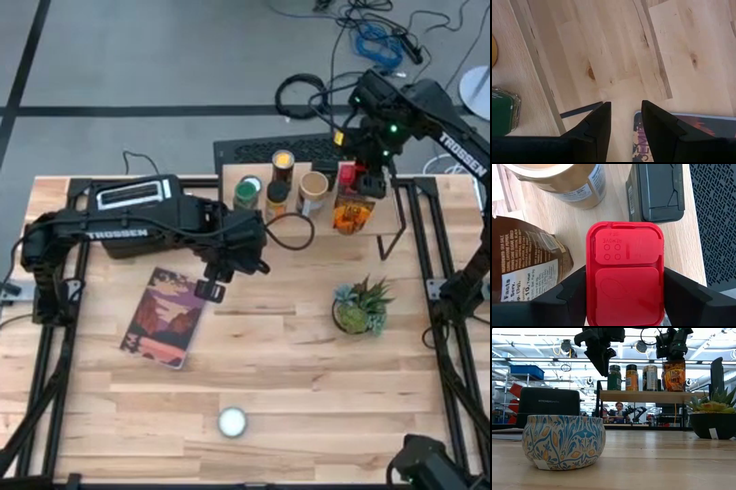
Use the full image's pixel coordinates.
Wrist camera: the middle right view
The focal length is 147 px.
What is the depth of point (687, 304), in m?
0.07
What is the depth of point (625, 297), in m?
0.08
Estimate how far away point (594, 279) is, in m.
0.08
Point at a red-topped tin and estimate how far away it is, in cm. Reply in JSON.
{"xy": [624, 274], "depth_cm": 8.3}
